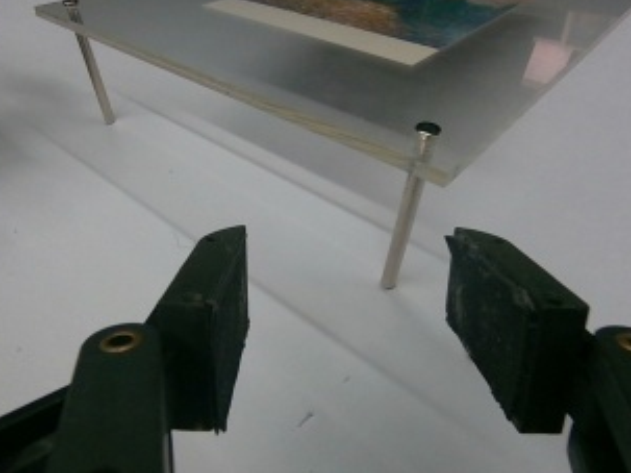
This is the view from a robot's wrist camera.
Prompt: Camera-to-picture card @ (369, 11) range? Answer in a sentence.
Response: It's about 23.1 cm away.

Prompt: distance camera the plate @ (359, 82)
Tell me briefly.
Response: Maybe 16.8 cm.

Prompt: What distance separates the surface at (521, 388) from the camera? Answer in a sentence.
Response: I'd estimate 7.4 cm.

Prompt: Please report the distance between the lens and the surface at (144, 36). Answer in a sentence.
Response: It's 20.6 cm away.

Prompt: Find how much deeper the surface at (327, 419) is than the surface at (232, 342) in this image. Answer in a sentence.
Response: That's about 6.9 cm.

